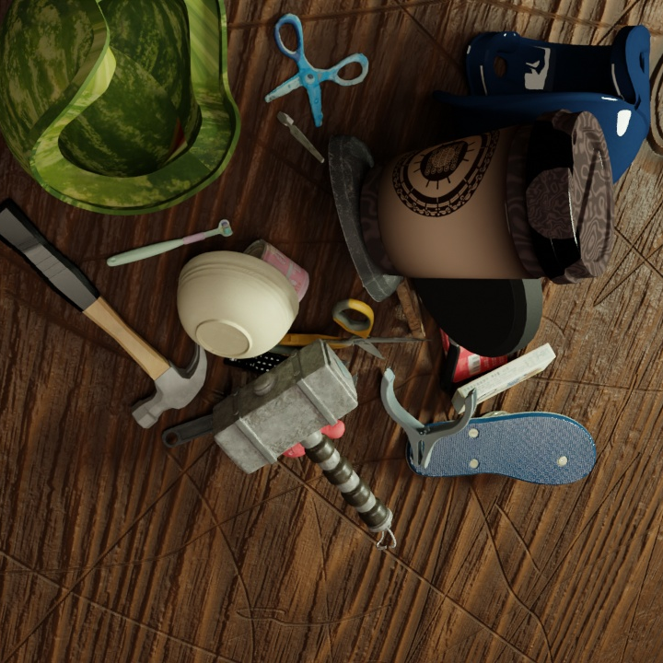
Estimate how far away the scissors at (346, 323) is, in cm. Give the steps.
Edge pixels: (285, 335), (424, 340)
True size across the line of sight ≈ 18.0 cm
Apparent size = √((424 − 285)² + (340 − 335)²) = 139 px
Focal length ≈ 840 px
Distance from the camera = focal length × true size / apparent size = 840 × 18.0 / 139 = 108.8 cm
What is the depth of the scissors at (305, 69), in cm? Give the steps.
Edge pixels: (274, 27), (364, 79)
True size across the line of sight ≈ 12.4 cm
Apparent size = √((364 − 274)² + (79 − 27)²) = 104 px
Distance from the camera = focal length × true size / apparent size = 840 × 12.4 / 104 = 100.2 cm
